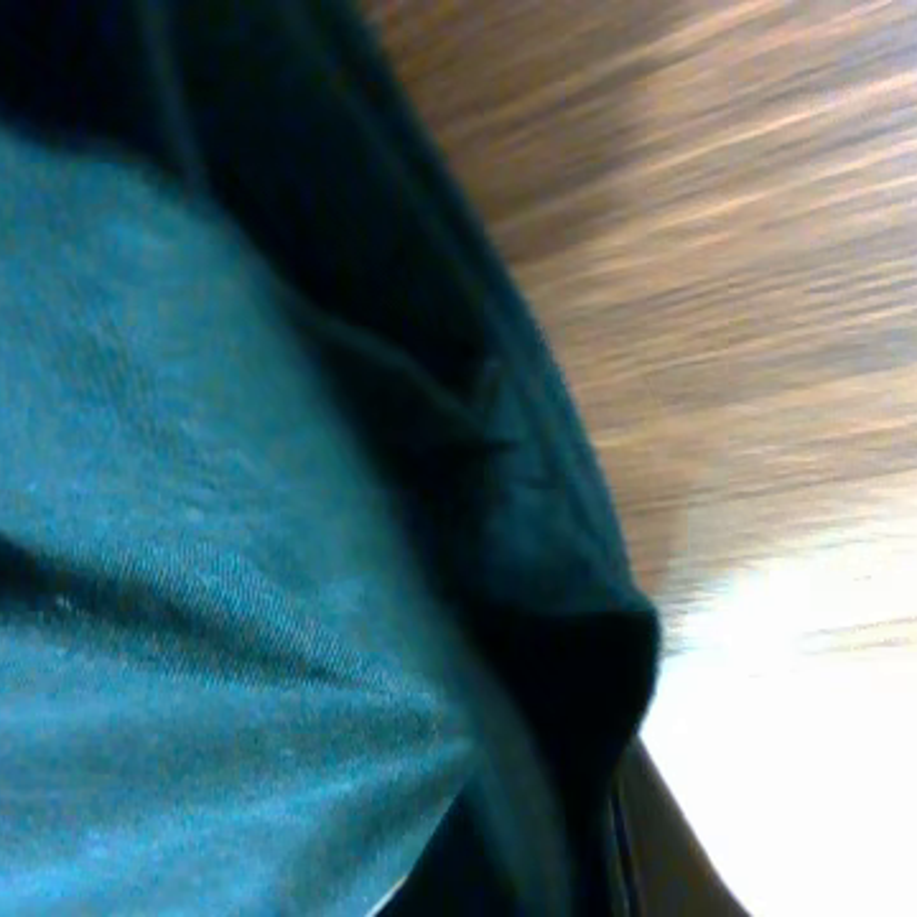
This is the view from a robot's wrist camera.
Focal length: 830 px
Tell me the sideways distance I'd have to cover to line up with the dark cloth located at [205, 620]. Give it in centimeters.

4.3 cm to the left

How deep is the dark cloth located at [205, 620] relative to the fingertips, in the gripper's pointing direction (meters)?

~0.012 m

